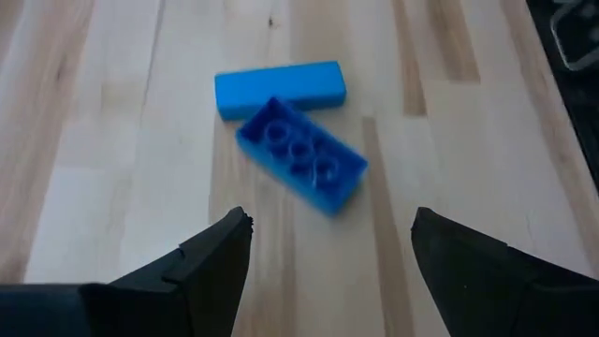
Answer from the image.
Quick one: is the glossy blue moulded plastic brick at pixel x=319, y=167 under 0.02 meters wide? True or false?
False.

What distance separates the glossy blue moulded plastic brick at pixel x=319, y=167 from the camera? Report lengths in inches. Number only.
6.2

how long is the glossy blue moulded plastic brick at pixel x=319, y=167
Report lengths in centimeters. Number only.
6.5

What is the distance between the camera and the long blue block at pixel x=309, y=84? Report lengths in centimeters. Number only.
18.0

